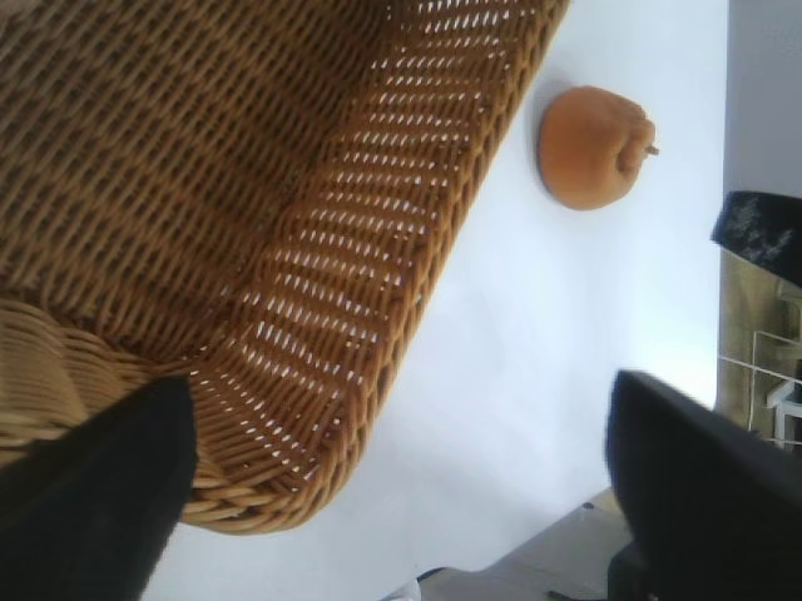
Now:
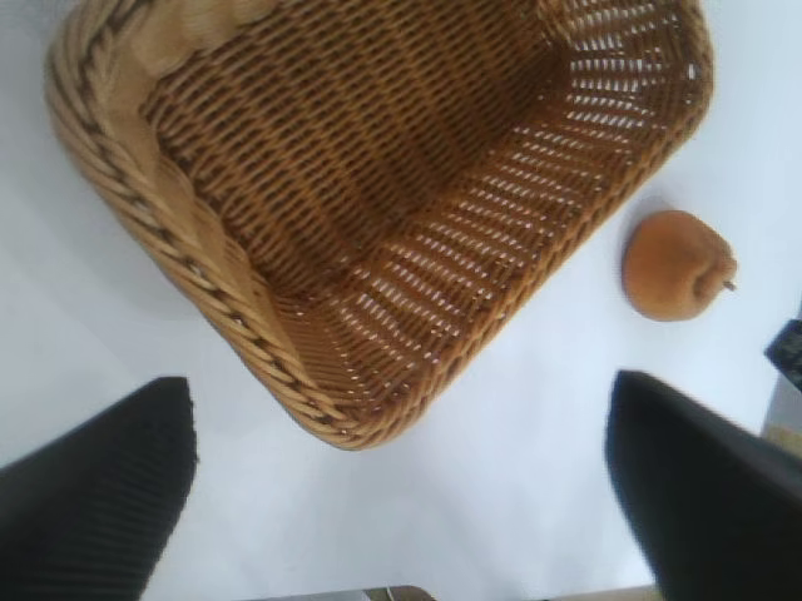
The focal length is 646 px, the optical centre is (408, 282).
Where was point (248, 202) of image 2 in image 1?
[74, 274]
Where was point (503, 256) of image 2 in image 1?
[400, 226]
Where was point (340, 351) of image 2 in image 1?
[253, 402]
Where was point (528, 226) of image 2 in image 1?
[417, 180]
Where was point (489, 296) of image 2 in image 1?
[397, 281]
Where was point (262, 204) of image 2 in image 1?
[94, 270]
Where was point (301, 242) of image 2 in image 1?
[162, 294]
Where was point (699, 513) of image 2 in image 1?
on the gripper
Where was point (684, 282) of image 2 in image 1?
[606, 163]
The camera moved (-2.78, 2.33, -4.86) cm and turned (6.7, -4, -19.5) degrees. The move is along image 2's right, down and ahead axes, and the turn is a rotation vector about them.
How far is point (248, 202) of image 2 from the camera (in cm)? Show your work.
Same point in image 1: (74, 274)
Lens distortion: small
With the camera's turn undone = (74, 274) rotated by (-6.7, 4, 19.5) degrees = (138, 247)
Shift in x = 138 - 248 = -110 px
Pixels from centre = 138 - 408 = -270 px
Depth = (focal length * move right - pixels from centre * move ahead) / shift = (646 * (-2.78) - (-270) * (-4.86)) / (-110) = (-1795.88 - 1312.2) / (-110) = -3108.08 / (-110) = 28.3 cm
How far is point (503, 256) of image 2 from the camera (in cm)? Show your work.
Same point in image 1: (400, 226)
Lens distortion: small
With the camera's turn undone = (400, 226) rotated by (-6.7, 4, 19.5) degrees = (451, 308)
Shift in x = 451 - 503 = -52 px
Pixels from centre = 451 - 408 = 43 px
Depth = (focal length * move right - pixels from centre * move ahead) / shift = (646 * (-2.78) - 43 * (-4.86)) / (-52) = (-1795.88 - (-208.98)) / (-52) = -1586.9 / (-52) = 30.5 cm
